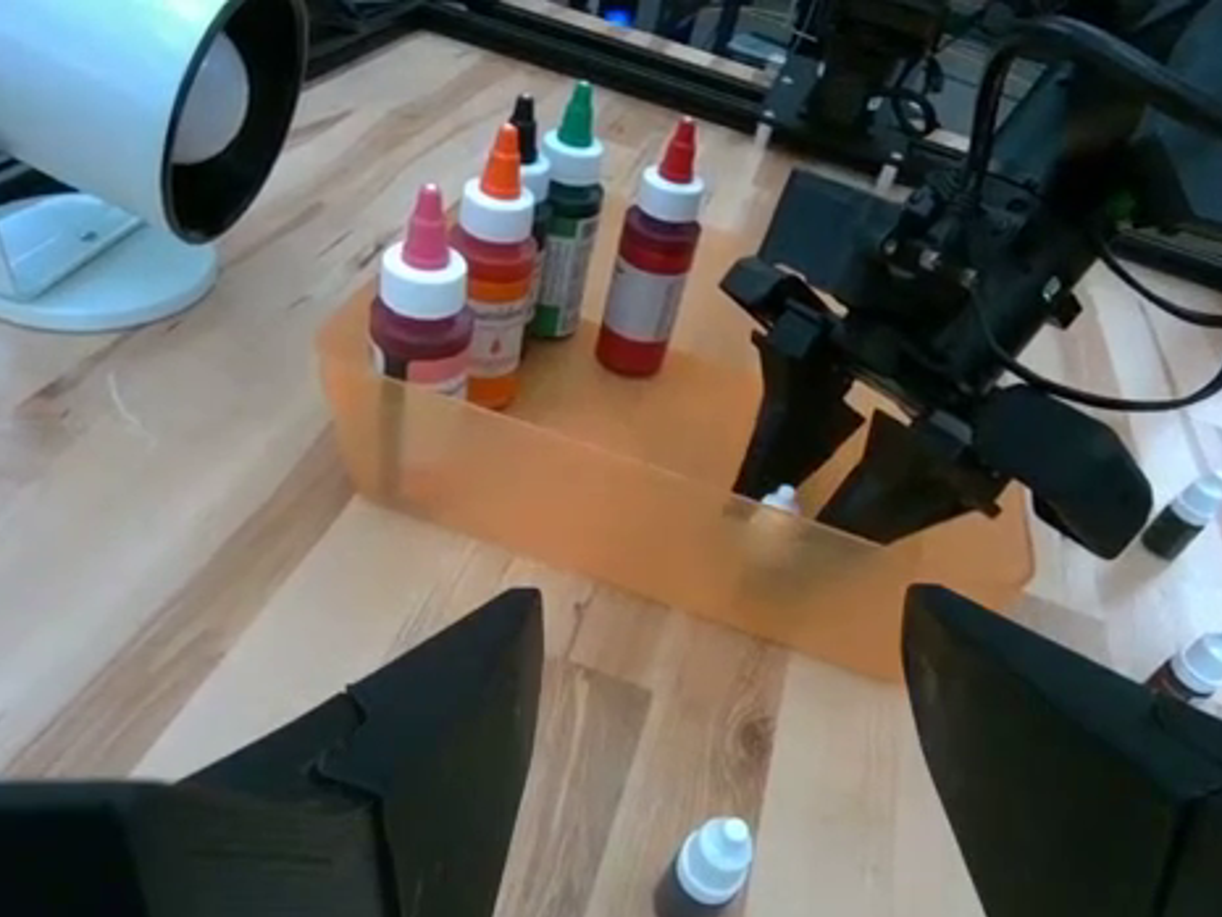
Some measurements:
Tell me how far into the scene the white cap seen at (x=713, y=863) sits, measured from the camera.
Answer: Somewhere near 211 millimeters.
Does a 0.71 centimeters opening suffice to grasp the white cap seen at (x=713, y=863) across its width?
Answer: No.
